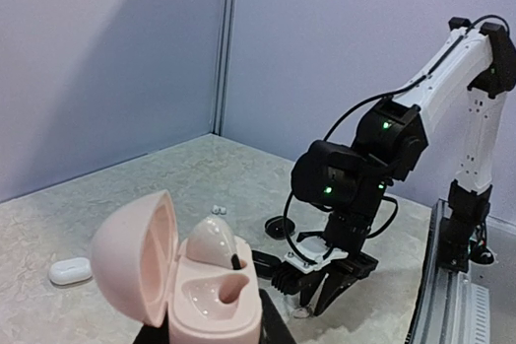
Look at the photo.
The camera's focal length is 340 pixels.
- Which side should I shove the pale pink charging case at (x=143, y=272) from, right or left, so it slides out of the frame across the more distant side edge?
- left
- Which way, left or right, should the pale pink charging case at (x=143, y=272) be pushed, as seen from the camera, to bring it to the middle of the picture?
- right
